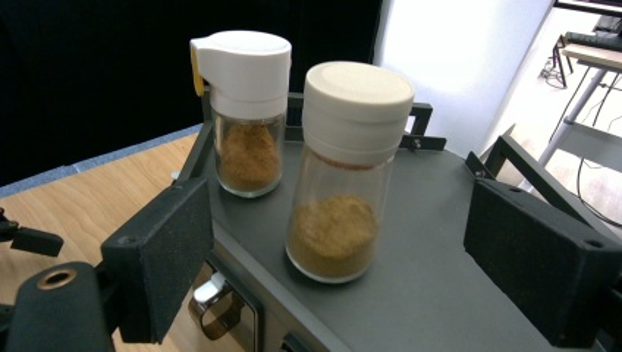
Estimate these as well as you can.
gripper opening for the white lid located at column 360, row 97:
4.7 cm
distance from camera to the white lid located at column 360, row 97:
13.5 cm
